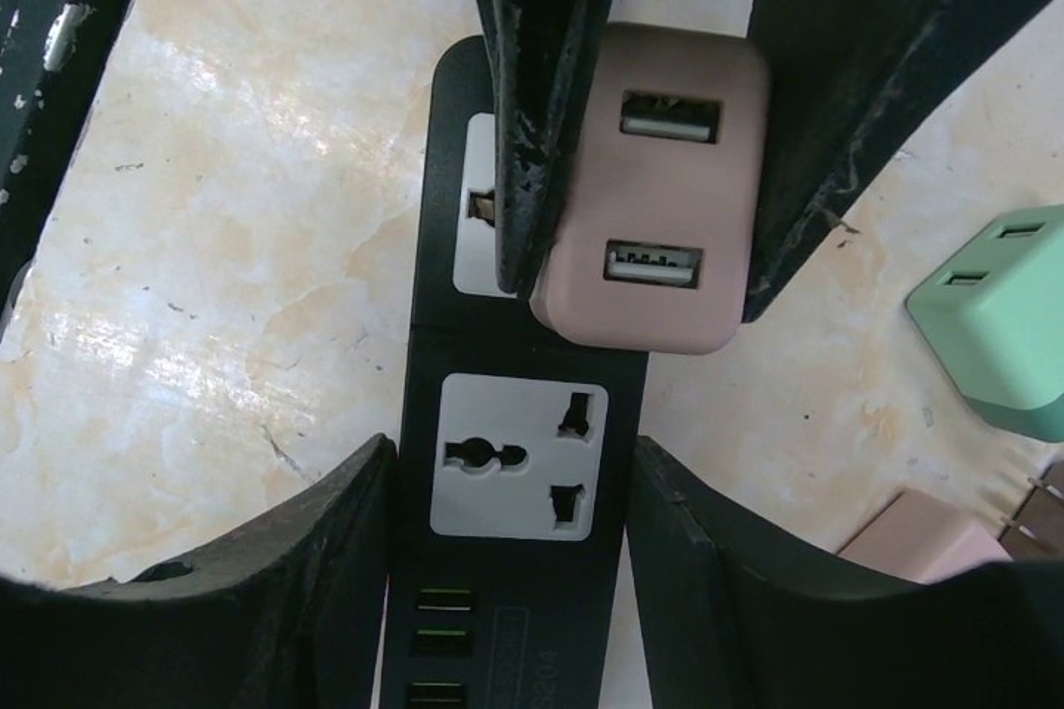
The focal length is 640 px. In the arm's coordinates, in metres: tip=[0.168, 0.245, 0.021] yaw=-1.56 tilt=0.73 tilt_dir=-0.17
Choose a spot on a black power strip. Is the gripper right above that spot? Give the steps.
Black power strip: at (497, 601)
Spot straight below the gripper: (518, 446)
Gap right in the picture ≈ -0.007 m
Gap up in the picture ≈ -0.027 m
Picture right, in the arm's axes = (cos(yaw), sin(yaw)) = (cos(-1.56), sin(-1.56)) = (0.011, -1.000)
Picture up, in the arm's axes = (-sin(yaw), cos(yaw)) = (1.000, 0.011)
Move = gap right × picture right + gap up × picture up = -0.007 × (0.011, -1.000) + (-0.027) × (1.000, 0.011) = (-0.027, 0.007) m
New position = tip + move = (0.168, 0.245) + (-0.027, 0.007) = (0.141, 0.252) m
Length of the move = √((-0.027)² + 0.007²) = 0.028 m
Lined up (within 0.02 m)? 0.028 ≥ 0.02, so no
